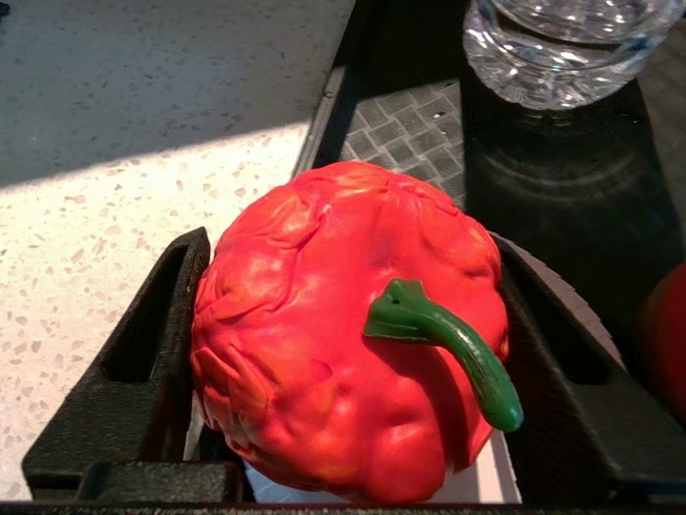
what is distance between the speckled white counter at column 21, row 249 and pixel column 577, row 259 21.1cm
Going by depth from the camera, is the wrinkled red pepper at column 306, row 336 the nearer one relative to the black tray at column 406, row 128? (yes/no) Yes
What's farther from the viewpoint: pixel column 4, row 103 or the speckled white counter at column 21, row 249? Pixel column 4, row 103
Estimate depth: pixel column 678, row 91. 19.4cm
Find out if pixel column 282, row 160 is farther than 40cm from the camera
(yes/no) No
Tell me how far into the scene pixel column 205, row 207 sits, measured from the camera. 18.5cm
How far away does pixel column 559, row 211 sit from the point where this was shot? 17.4cm
